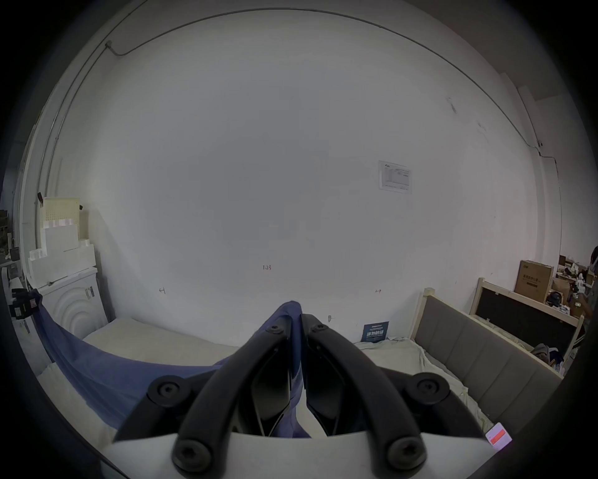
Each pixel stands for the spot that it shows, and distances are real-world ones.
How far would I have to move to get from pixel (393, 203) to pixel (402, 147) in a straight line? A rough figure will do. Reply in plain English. Straight-line distance, pixel (393, 203) to pixel (402, 147): 357 mm.
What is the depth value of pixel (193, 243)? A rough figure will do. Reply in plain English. The depth at pixel (193, 243) is 802 mm.
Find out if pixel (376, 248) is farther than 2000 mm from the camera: No
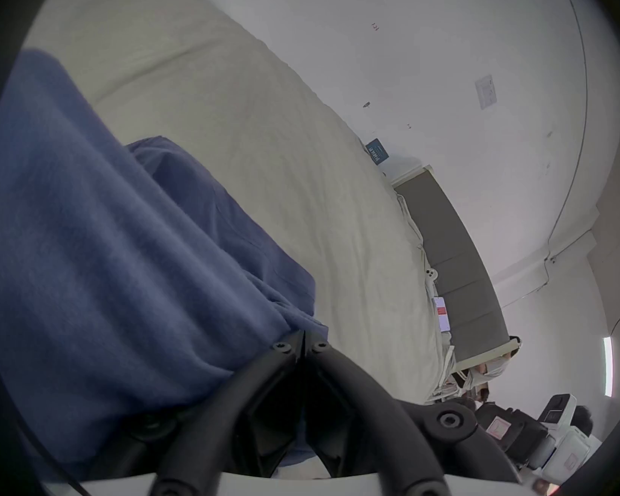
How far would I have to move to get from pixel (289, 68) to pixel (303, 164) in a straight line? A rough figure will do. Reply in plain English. Straight-line distance, pixel (289, 68) to pixel (303, 164): 752 mm.
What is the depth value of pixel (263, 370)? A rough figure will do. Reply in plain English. The depth at pixel (263, 370) is 74 mm.
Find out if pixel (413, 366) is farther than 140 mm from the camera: Yes
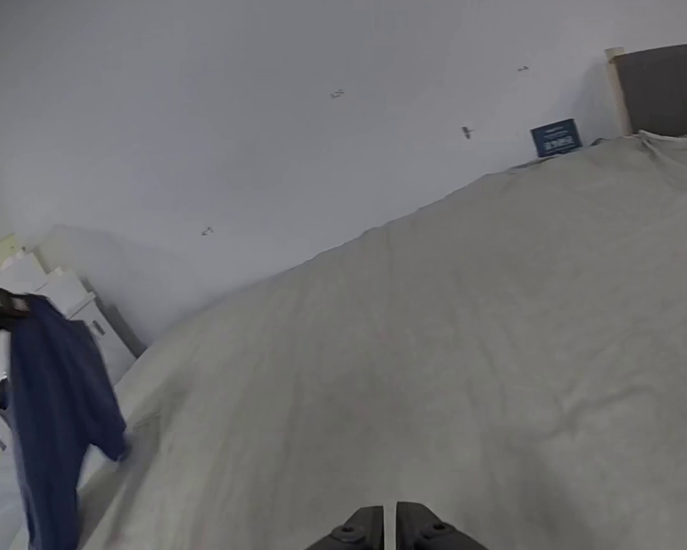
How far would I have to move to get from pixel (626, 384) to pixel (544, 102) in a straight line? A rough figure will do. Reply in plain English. Straight-line distance, pixel (626, 384) to pixel (544, 102): 1150 mm.
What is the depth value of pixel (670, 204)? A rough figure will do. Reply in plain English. The depth at pixel (670, 204) is 436 mm.
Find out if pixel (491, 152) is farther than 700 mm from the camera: Yes
